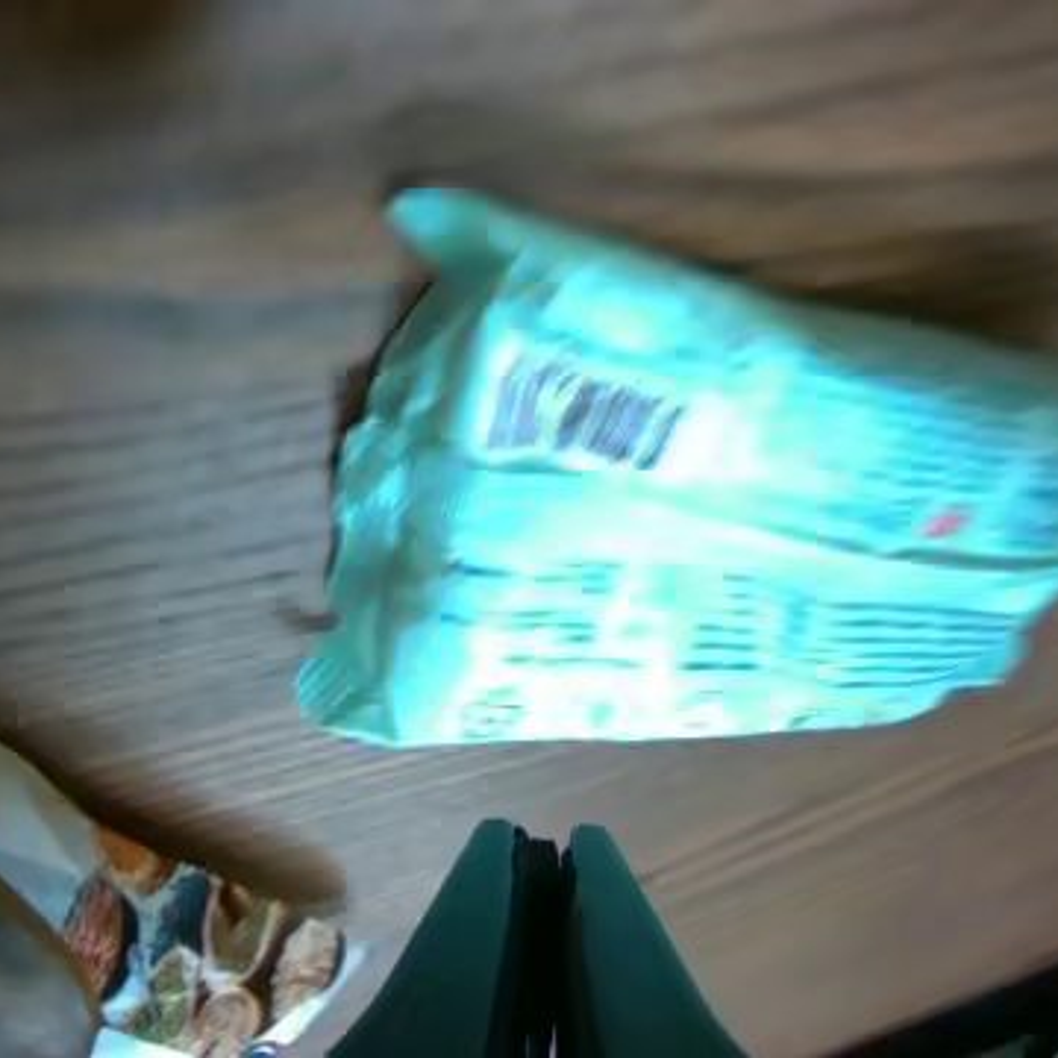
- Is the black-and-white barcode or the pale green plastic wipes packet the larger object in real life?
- the pale green plastic wipes packet
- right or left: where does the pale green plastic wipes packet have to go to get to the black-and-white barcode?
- left
